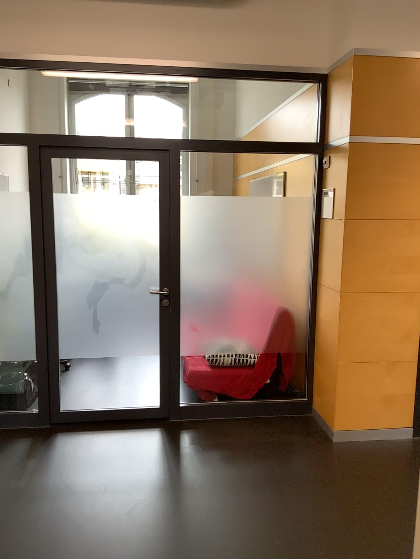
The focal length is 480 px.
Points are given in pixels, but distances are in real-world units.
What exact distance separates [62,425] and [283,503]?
178cm

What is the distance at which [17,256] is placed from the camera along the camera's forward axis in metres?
3.48

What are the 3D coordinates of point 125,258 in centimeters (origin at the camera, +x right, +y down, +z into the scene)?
(-63, -16, 358)

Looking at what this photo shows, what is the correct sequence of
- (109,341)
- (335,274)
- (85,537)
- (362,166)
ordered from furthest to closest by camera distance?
(109,341) > (335,274) > (362,166) > (85,537)

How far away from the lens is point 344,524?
2.52 metres

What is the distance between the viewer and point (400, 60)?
3141 mm

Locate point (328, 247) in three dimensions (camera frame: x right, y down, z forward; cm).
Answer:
(89, -24, 359)

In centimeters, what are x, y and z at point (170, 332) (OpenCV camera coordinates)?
(-30, 41, 366)

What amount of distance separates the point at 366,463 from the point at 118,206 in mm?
2456

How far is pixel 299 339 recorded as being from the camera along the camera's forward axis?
386 cm

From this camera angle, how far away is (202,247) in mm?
3621

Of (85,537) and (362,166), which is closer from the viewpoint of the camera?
(85,537)

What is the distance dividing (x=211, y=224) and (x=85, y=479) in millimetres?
1929

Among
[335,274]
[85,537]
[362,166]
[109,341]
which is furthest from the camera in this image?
[109,341]

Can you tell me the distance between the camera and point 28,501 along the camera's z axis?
2.66 meters

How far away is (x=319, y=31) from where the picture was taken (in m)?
3.46

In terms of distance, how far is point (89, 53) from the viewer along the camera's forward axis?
3250 mm

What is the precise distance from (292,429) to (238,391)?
521 millimetres

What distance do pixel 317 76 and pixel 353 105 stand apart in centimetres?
55

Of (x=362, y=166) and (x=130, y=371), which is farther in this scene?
(x=130, y=371)

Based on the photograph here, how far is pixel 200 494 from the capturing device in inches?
108

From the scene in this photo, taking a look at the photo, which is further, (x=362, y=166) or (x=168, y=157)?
(x=168, y=157)

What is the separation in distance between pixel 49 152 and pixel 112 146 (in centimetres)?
44
